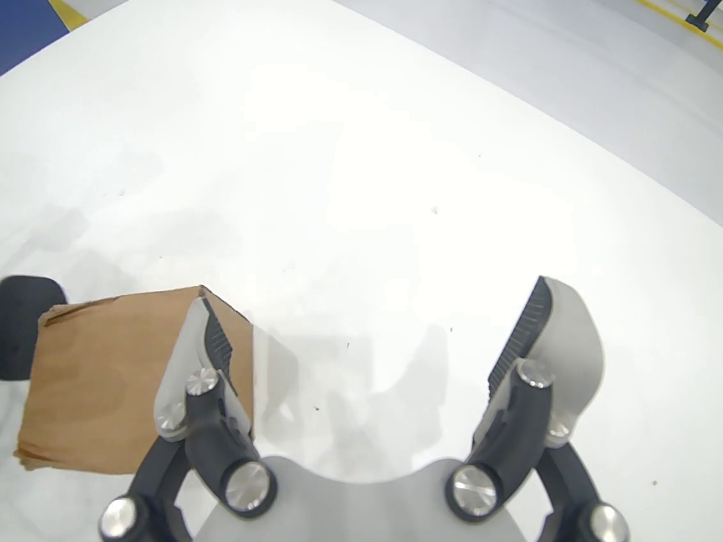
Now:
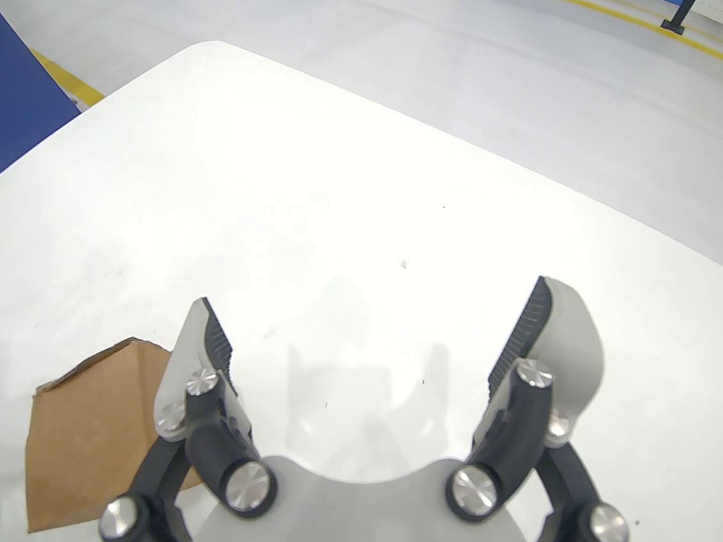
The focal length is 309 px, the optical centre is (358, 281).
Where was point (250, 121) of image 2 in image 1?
[269, 47]
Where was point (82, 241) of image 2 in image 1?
[76, 161]
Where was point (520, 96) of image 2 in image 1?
[539, 73]
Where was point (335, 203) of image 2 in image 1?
[361, 143]
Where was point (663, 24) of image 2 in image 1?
[688, 18]
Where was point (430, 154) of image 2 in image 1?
[466, 102]
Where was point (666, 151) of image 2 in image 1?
[676, 146]
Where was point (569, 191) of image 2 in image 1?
[607, 157]
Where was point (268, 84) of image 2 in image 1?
[291, 10]
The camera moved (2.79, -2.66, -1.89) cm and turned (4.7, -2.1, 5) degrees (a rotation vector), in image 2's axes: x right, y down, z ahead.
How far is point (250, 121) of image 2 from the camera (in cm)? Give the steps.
Same point in image 1: (269, 47)
Lens distortion: too large to triangulate
Depth ≈ 39.5 cm
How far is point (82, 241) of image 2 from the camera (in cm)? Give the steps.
Same point in image 1: (76, 161)
Lens distortion: too large to triangulate
Depth ≈ 31.2 cm
